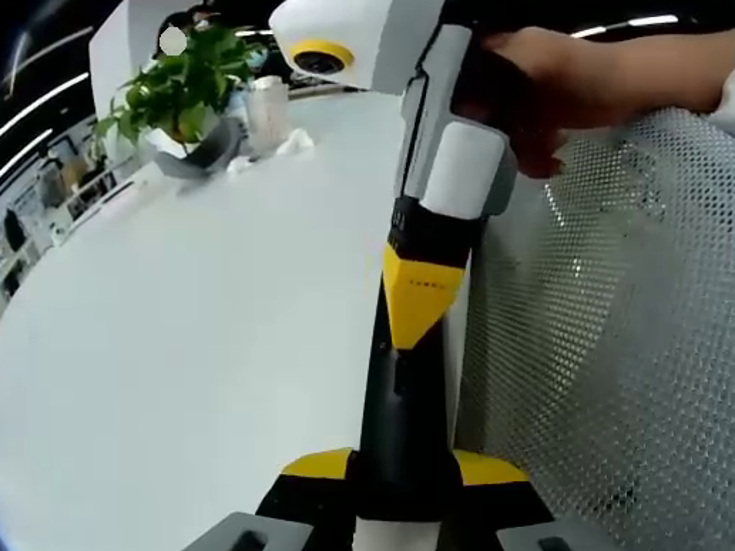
<question>What's the camera's distance to the white table at (193, 333)?</question>
<answer>0.187 meters.</answer>
<question>Tell me how far into the scene the spot at (393, 467) sits, measured from the camera.</question>
<answer>0.091 meters.</answer>
<question>How much is the distance from the white table at (193, 333) to the spot at (375, 420)?</question>
<answer>0.153 meters.</answer>
